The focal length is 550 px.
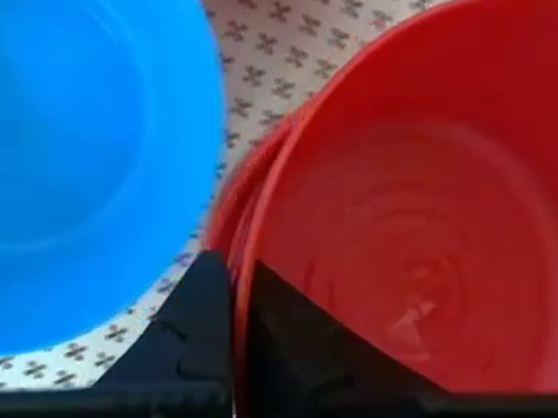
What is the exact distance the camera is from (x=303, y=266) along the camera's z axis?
13.5 centimetres

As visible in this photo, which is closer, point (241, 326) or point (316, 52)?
point (241, 326)

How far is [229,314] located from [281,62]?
0.123 meters

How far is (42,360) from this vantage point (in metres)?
0.187

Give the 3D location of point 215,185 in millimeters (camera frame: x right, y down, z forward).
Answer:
(-22, -8, 187)

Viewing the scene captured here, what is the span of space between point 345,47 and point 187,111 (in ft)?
0.220

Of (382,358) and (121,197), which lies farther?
(121,197)

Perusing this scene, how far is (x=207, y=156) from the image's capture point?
142mm

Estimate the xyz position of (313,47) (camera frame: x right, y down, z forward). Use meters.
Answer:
(0.011, -0.055, 0.187)

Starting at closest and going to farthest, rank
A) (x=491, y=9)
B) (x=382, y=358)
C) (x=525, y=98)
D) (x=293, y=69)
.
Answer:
(x=382, y=358)
(x=491, y=9)
(x=525, y=98)
(x=293, y=69)

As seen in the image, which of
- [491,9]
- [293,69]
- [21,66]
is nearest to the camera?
[491,9]

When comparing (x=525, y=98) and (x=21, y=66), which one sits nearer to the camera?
(x=525, y=98)

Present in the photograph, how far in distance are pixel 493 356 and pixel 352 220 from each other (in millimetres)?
54

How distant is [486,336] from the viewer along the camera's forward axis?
6.03 inches

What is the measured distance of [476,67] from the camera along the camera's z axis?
12.7 cm

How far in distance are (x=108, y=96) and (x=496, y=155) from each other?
0.113 meters

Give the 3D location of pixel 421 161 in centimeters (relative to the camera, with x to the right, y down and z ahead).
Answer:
(3.5, -1.2, 14.3)

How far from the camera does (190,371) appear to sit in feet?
0.205

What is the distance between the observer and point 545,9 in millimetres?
112

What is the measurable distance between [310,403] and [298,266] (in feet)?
0.235

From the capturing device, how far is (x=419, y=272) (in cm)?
14.6

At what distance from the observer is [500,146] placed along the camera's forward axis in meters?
0.149
